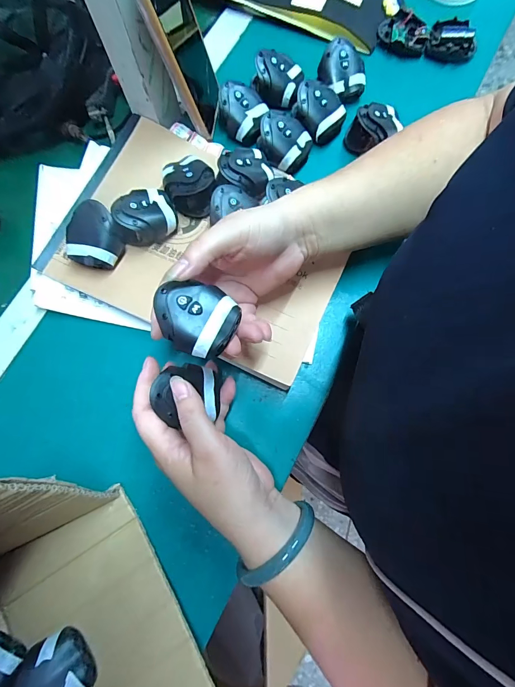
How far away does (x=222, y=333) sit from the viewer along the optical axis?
24.7 cm

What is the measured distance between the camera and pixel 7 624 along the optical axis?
0.286 m

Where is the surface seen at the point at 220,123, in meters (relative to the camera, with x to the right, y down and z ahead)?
(-0.044, -0.265, 0.409)

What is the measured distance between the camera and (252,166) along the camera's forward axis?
35.5 centimetres

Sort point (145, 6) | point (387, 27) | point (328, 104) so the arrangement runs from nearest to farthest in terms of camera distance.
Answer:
point (145, 6)
point (328, 104)
point (387, 27)

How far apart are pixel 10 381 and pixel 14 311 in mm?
72

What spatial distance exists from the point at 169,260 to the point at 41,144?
0.767 ft

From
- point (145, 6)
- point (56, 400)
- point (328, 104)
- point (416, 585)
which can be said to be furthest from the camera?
point (328, 104)

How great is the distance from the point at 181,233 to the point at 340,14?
341 millimetres

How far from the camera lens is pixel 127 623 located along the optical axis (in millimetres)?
292

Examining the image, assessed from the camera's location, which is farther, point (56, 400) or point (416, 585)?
point (56, 400)

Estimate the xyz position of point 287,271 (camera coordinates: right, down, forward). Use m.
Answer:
(0.026, -0.062, 0.292)

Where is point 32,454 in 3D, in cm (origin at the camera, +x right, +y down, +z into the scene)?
(-21.5, 10.6, 32.3)

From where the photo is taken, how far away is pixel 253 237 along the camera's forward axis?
0.809ft

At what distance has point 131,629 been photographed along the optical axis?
29.0 centimetres

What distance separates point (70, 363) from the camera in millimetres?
353

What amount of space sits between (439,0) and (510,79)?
1202 mm

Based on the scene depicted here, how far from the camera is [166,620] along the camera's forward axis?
28.9 cm

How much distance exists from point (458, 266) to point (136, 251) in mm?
299

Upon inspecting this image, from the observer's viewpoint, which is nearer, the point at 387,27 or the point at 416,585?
the point at 416,585

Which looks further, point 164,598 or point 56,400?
point 56,400

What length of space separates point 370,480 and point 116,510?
0.235 m

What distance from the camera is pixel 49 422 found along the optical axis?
0.337 m
